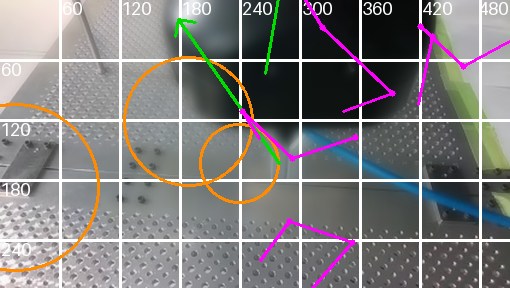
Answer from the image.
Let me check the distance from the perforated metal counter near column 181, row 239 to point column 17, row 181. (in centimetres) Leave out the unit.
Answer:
25.8
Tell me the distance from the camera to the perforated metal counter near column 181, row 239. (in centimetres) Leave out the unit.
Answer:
48.4
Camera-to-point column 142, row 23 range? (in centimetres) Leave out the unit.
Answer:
81.6
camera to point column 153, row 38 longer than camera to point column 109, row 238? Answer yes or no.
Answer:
yes
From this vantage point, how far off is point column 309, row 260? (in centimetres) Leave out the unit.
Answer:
46.4
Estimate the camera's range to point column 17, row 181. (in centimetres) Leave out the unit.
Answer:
52.7
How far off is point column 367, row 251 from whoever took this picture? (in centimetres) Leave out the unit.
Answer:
47.7
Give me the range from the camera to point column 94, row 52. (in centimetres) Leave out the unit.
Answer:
66.7
